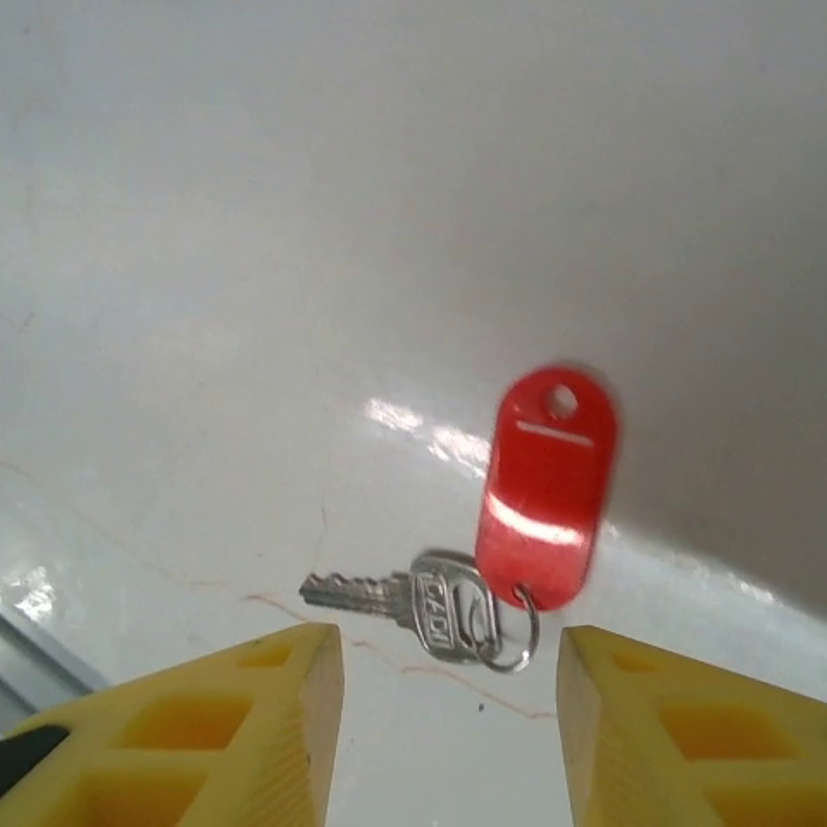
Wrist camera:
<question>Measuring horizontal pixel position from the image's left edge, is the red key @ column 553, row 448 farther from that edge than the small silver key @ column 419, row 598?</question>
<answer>yes</answer>
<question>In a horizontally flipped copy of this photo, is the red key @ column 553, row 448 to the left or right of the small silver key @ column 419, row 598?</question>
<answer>left</answer>
